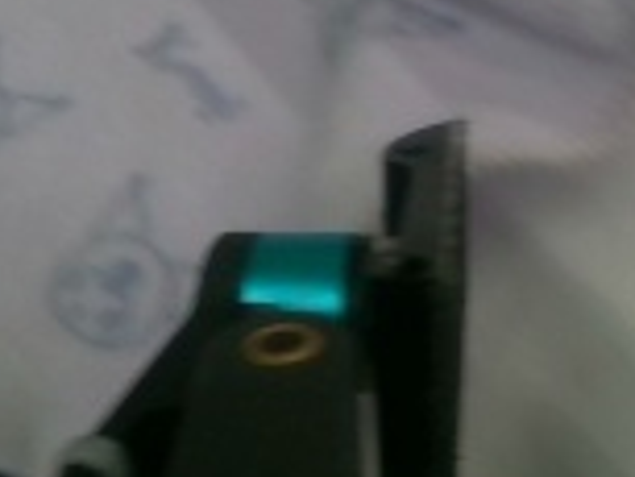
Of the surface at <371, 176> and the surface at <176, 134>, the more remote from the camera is the surface at <176, 134>.
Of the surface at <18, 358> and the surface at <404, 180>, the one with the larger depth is the surface at <18, 358>.
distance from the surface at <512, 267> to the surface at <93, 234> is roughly 6.5cm
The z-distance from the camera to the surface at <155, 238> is 13.8cm.
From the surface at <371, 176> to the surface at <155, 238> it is 3.4cm.
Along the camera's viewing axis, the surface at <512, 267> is 12.7cm out.
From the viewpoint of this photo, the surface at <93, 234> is 14.6cm away.
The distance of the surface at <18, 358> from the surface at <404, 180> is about 6.9cm.
